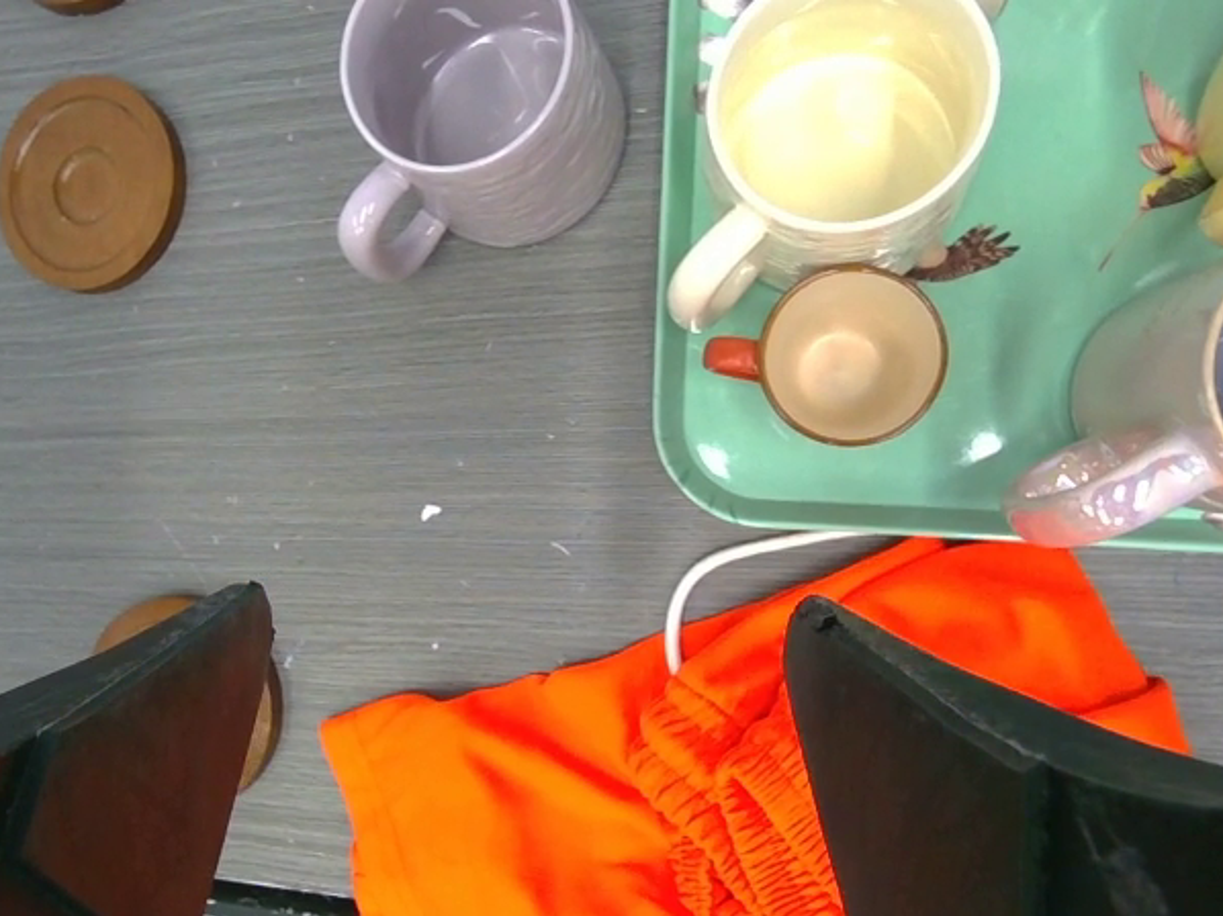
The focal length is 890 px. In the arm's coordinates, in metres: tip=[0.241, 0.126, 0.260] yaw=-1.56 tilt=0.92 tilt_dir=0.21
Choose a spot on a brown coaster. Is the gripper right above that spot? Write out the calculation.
Brown coaster: pixel (88, 164)
Spot straight below the gripper: (677, 553)
Offset right in the image ≈ -0.299 m
Offset up in the image ≈ 0.201 m
Image right, in the arm's axes = (cos(yaw), sin(yaw)) = (cos(-1.56), sin(-1.56)) = (0.011, -1.000)
Image up, in the arm's axes = (-sin(yaw), cos(yaw)) = (1.000, 0.011)
Move = offset right × image right + offset up × image up = -0.299 × (0.011, -1.000) + 0.201 × (1.000, 0.011) = (0.198, 0.301) m
New position = tip + move = (0.241, 0.126) + (0.198, 0.301) = (0.439, 0.427) m
Distance to move = √(0.198² + 0.301²) = 0.360 m
Lined up (within 0.02 m)? 0.360 ≥ 0.02, so no
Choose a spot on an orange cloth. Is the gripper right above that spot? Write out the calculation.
Orange cloth: pixel (583, 806)
Spot straight below the gripper: (677, 553)
Offset right in the image ≈ -0.040 m
Offset up in the image ≈ -0.110 m
Image right, in the arm's axes = (cos(yaw), sin(yaw)) = (cos(-1.56), sin(-1.56)) = (0.011, -1.000)
Image up, in the arm's axes = (-sin(yaw), cos(yaw)) = (1.000, 0.011)
Move = offset right × image right + offset up × image up = -0.040 × (0.011, -1.000) + (-0.110) × (1.000, 0.011) = (-0.110, 0.039) m
New position = tip + move = (0.241, 0.126) + (-0.110, 0.039) = (0.131, 0.165) m
Distance to move = √((-0.110)² + 0.039²) = 0.117 m
Lined up (within 0.02 m)? 0.117 ≥ 0.02, so no
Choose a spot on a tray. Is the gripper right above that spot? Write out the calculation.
Tray: pixel (915, 485)
Spot straight below the gripper: (677, 553)
Offset right in the image ≈ 0.097 m
Offset up in the image ≈ 0.029 m
Image right, in the arm's axes = (cos(yaw), sin(yaw)) = (cos(-1.56), sin(-1.56)) = (0.011, -1.000)
Image up, in the arm's axes = (-sin(yaw), cos(yaw)) = (1.000, 0.011)
Move = offset right × image right + offset up × image up = 0.097 × (0.011, -1.000) + 0.029 × (1.000, 0.011) = (0.030, -0.097) m
New position = tip + move = (0.241, 0.126) + (0.030, -0.097) = (0.271, 0.029) m
Distance to move = √(0.030² + (-0.097)²) = 0.102 m
Lined up (within 0.02 m)? 0.102 ≥ 0.02, so no
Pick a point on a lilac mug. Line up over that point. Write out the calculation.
Lilac mug: pixel (481, 86)
Spot straight below the gripper: (677, 553)
Offset right in the image ≈ -0.086 m
Offset up in the image ≈ 0.214 m
Image right, in the arm's axes = (cos(yaw), sin(yaw)) = (cos(-1.56), sin(-1.56)) = (0.011, -1.000)
Image up, in the arm's axes = (-sin(yaw), cos(yaw)) = (1.000, 0.011)
Move = offset right × image right + offset up × image up = -0.086 × (0.011, -1.000) + 0.214 × (1.000, 0.011) = (0.213, 0.088) m
New position = tip + move = (0.241, 0.126) + (0.213, 0.088) = (0.454, 0.214) m
Distance to move = √(0.213² + 0.088²) = 0.230 m
Lined up before moving (within 0.02 m)? 0.230 ≥ 0.02, so no
